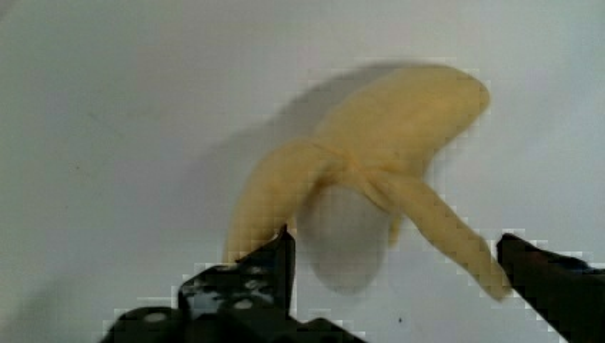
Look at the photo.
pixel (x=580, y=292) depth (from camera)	5.0 in
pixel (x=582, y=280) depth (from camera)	5.0 in
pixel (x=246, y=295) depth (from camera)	4.2 in
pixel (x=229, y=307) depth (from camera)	3.9 in
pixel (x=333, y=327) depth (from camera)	3.3 in
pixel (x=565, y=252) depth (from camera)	7.3 in
